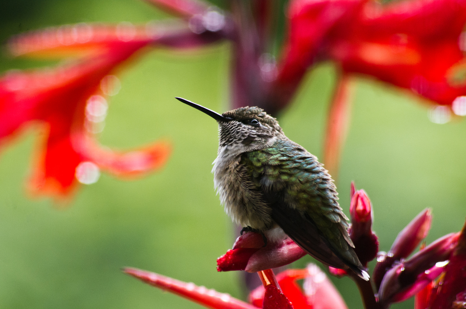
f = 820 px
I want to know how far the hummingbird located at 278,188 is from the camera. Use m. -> 0.262
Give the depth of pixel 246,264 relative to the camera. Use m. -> 0.243
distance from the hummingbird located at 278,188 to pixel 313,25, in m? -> 0.140
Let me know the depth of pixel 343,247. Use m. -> 0.241
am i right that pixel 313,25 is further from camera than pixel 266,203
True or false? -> True.
